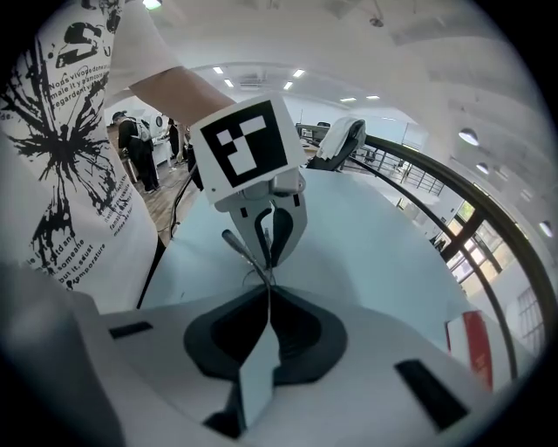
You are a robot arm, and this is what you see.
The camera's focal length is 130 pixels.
<question>How far does pixel (217, 285) lie from the point of view of this shot in centimeters? Leave out the unit.</question>
<answer>19.1</answer>
<question>How far does pixel (224, 222) lie from the point of view of this shot in centimeters? Leave out the unit.</question>
<answer>31.0</answer>
<question>How far does pixel (313, 137) lie from the point of view of this shot in centimeters? Leave out the unit.</question>
<answer>261.8</answer>
<question>How far does pixel (358, 217) lie from the point of view of this shot in centimeters? Leave out the unit.</question>
<answer>37.3</answer>
<question>How far does pixel (176, 294) lie from the point of view of this shot in centimeters? Leave out the unit.</question>
<answer>16.5</answer>
<question>How far does pixel (189, 244) lie from the point of view of this shot in centimeters? Leave out the unit.</question>
<answer>24.6</answer>
<question>Distance of pixel (330, 121) from the lens in centimeters? Leave out the unit.</question>
<answer>434.3</answer>
<question>how far apart pixel (217, 285) and pixel (330, 121)
In centimeters, please. Leave out the unit.</question>
<answer>638.3</answer>
